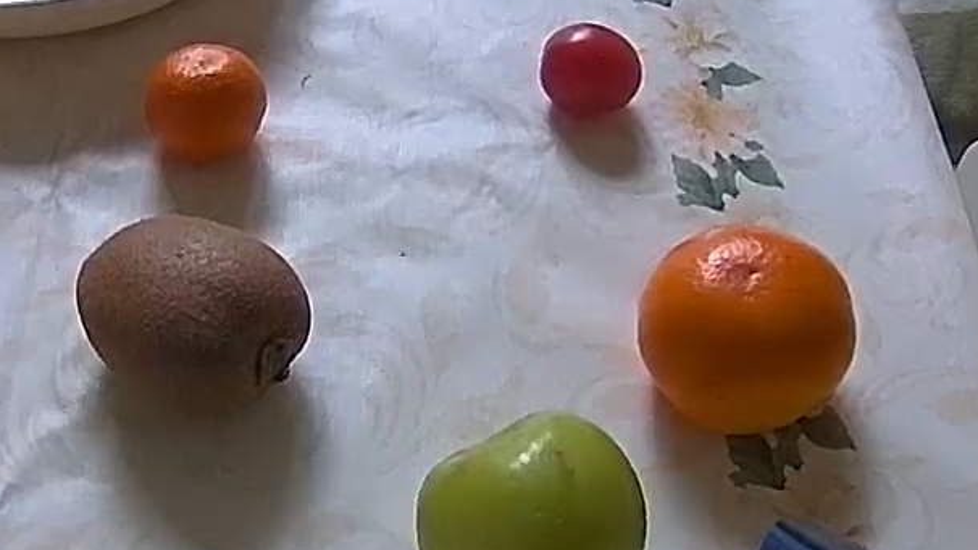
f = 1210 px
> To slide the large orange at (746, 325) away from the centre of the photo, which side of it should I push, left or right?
left
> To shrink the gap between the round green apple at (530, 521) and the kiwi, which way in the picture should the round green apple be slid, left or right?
left
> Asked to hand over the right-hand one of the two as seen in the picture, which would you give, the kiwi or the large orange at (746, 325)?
the large orange
